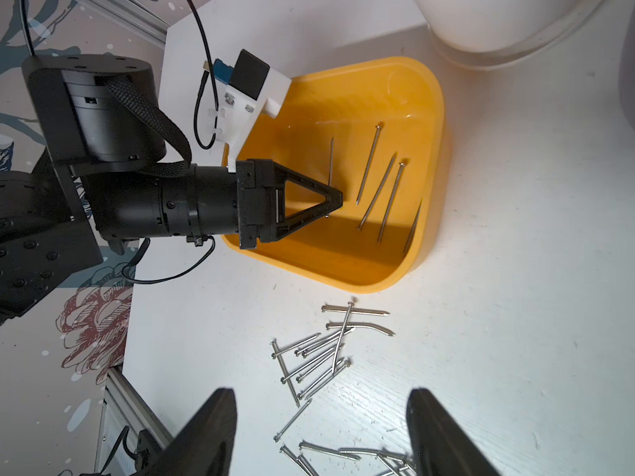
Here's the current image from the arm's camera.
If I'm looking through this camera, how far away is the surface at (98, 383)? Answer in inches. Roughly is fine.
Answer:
27 in.
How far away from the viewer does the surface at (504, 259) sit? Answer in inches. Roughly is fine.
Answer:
9 in.
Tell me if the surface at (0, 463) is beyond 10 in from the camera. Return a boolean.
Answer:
True
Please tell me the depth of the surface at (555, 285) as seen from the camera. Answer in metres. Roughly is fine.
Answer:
0.20 m.
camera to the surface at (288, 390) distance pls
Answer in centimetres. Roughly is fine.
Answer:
34 cm.
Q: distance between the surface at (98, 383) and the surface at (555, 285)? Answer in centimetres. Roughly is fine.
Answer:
86 cm.
